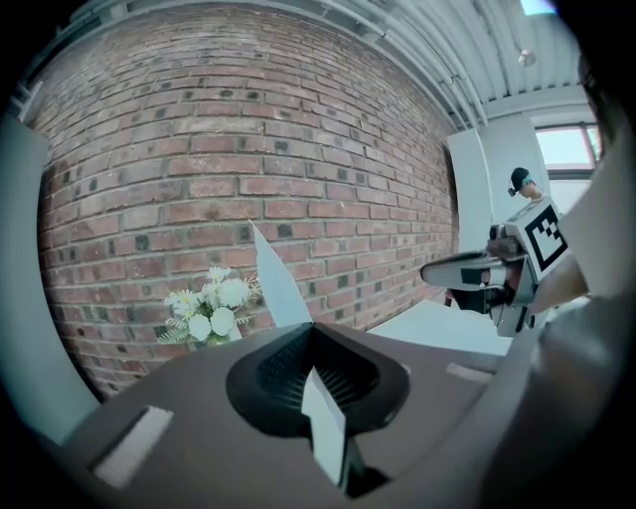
From the lens, pixel column 328, row 142 is about 41.7 cm away.
Pixel column 404, row 234 appears at a camera distance of 62.8 cm.
From where the picture was taken, pixel column 346, row 120 is about 43.9 cm away.
Between pixel column 424, row 302 and pixel column 332, row 280, the distance is 63.5 cm.
From where the picture was taken, pixel column 332, row 280 is about 46.7 cm away.
